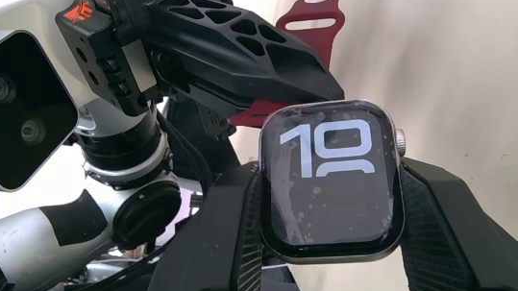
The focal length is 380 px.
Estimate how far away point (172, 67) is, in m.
0.128
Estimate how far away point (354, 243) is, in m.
0.086
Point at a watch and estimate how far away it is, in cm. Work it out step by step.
Pixel: (330, 181)
Endpoints: (326, 102), (334, 262)
Size in pixels = sqrt((334 - 326)^2 + (262 - 102)^2) = 160 px
Physical size ≈ 4.0 cm
Depth = focal length * physical size / size in pixels = 380 * 4.0 / 160 = 9.5 cm
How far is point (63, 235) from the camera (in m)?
0.283
